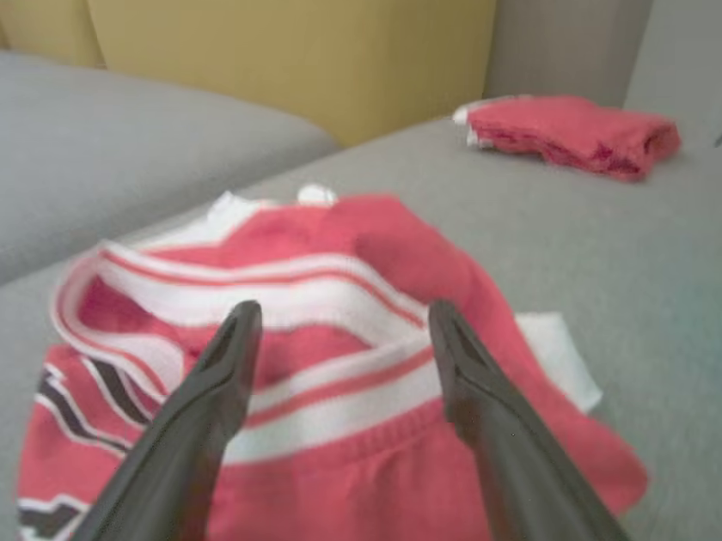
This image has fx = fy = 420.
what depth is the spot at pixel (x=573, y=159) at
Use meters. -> Approximately 0.37 m.
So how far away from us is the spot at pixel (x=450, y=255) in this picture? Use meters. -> Approximately 0.14 m.
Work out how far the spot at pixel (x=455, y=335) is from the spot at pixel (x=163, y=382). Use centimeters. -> Approximately 10 cm.
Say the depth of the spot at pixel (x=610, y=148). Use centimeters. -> Approximately 35 cm.
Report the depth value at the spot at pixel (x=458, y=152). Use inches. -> Approximately 16 in.
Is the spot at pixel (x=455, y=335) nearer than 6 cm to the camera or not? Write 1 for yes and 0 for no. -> 0
